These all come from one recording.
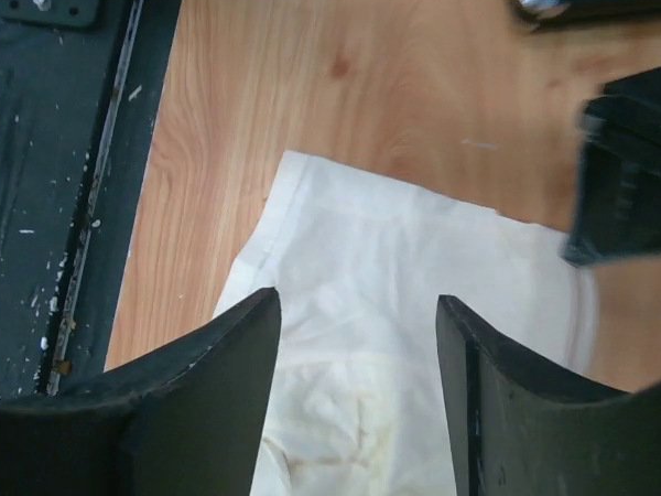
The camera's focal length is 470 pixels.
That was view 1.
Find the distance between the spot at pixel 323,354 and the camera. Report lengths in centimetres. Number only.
28.5
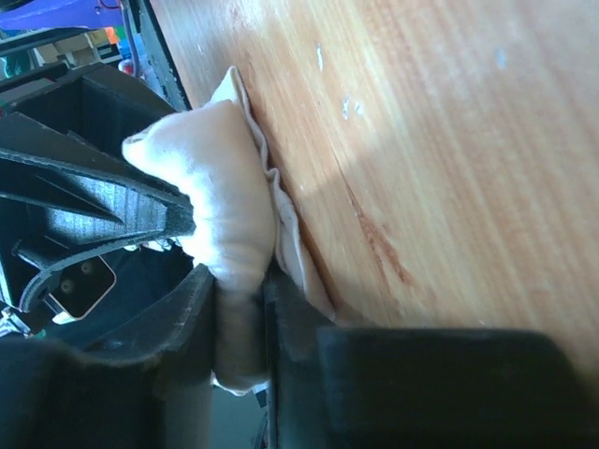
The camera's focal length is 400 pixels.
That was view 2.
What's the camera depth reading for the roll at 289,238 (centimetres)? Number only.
12.6
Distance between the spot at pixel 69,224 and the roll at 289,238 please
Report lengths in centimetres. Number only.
9.3
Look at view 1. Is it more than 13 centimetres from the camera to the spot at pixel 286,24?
yes
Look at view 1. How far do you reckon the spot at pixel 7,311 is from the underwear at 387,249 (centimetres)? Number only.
23.7
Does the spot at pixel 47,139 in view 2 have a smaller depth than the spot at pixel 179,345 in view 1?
no
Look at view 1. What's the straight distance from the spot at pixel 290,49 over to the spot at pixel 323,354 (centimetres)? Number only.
20.1
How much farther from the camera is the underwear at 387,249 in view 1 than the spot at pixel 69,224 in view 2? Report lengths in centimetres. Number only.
13.9
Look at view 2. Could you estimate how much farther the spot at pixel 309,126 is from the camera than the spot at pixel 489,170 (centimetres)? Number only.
4.4
